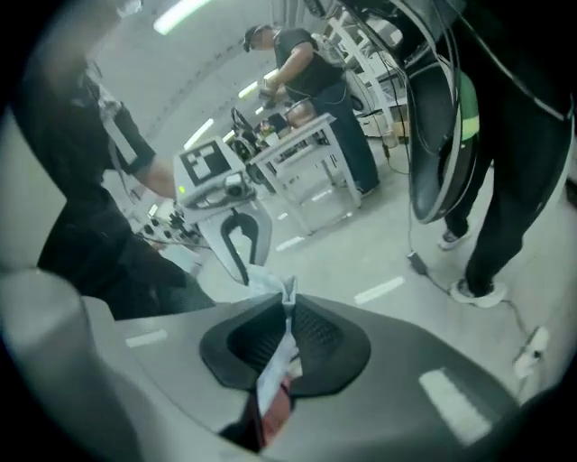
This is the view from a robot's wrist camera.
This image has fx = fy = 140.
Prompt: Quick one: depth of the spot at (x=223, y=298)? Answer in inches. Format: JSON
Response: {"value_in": 49.5}

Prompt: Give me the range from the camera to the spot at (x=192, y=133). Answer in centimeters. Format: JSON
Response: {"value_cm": 298.9}

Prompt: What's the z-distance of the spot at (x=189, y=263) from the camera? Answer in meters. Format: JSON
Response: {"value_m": 2.325}

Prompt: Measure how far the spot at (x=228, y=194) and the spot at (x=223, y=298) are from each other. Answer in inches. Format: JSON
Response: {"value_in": 59.9}

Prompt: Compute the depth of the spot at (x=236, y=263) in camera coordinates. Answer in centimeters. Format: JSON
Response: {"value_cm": 15.6}

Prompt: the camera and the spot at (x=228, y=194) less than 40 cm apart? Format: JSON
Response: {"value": true}

